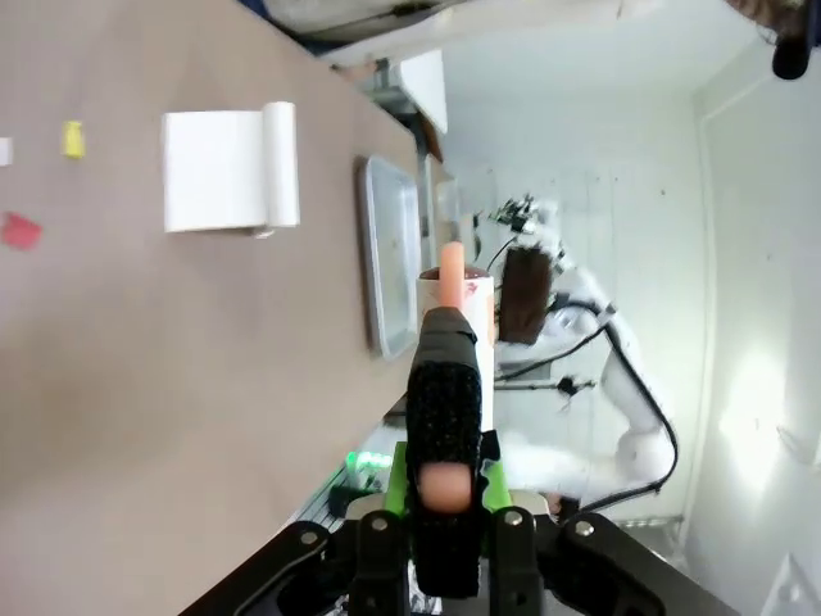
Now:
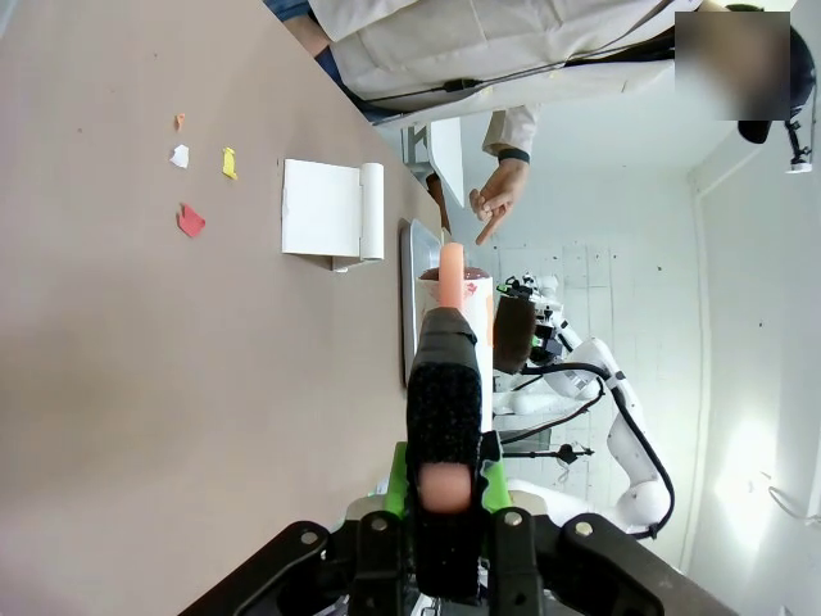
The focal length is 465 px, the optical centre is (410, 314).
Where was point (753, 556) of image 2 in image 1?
[759, 496]
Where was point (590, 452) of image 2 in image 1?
[592, 385]
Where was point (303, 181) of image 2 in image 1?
[189, 138]
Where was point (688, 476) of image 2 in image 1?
[693, 407]
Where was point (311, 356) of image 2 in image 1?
[225, 347]
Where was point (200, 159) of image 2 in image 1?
[30, 149]
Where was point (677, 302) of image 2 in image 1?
[682, 228]
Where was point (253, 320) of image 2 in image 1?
[130, 326]
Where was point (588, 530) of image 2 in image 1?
on the gripper
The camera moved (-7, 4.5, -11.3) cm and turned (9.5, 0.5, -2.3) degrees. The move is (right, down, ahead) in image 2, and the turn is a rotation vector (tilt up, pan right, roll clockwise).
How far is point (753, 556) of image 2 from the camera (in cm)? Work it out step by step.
In image 1: (759, 496)
Lens distortion: too large to triangulate
Estimated depth ~ 213.3 cm
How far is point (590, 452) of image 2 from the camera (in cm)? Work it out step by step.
In image 1: (592, 385)
Lens distortion: too large to triangulate
Estimated depth ~ 251.1 cm
